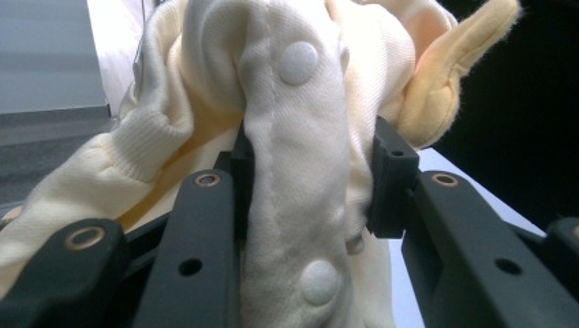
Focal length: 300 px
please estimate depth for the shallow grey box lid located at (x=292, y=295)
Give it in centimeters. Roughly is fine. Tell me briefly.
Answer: I don't see any shallow grey box lid in this image.
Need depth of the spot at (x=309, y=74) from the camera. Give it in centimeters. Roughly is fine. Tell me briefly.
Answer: The spot at (x=309, y=74) lies at roughly 8 centimeters from the camera.
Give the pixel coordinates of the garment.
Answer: (x=301, y=170)
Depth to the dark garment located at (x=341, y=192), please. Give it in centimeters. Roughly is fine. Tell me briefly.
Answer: This image doesn't seem to have a dark garment in it.
